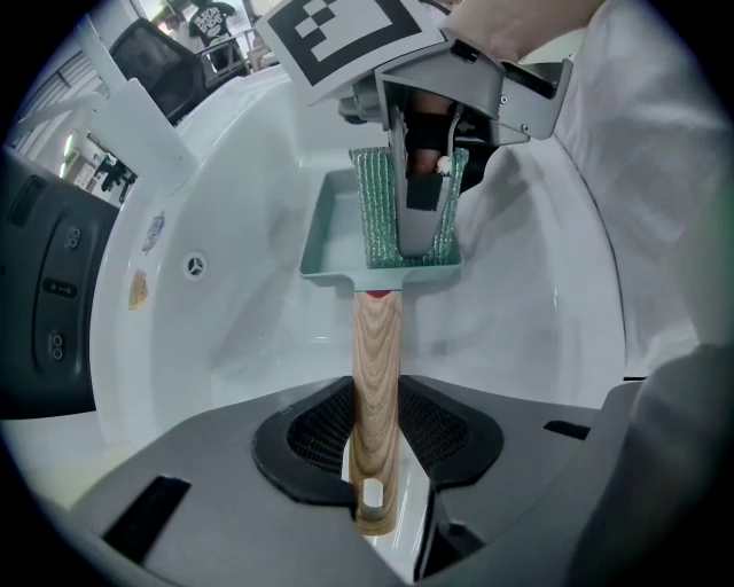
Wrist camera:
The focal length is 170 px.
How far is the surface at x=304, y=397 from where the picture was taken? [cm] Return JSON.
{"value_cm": 7.0}
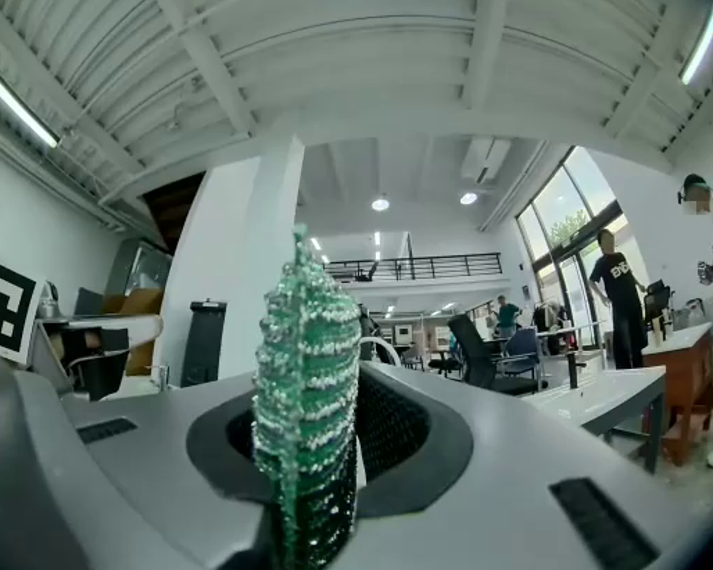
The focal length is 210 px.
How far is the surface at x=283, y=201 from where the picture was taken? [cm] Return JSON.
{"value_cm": 112.6}
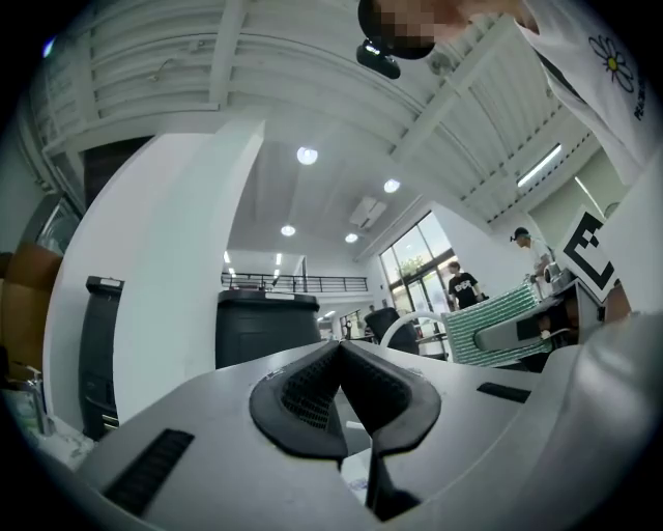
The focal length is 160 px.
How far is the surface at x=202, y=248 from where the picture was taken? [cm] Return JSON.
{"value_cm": 37.8}
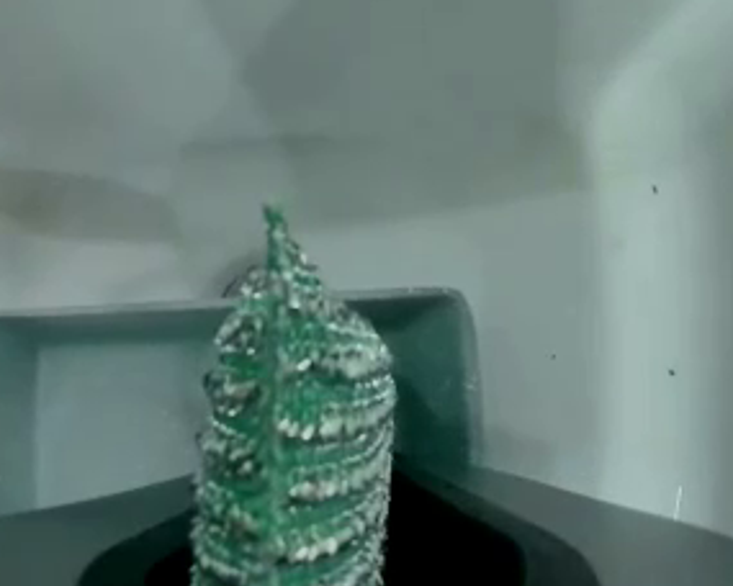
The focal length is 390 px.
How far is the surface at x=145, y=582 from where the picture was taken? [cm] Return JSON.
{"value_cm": 4.9}
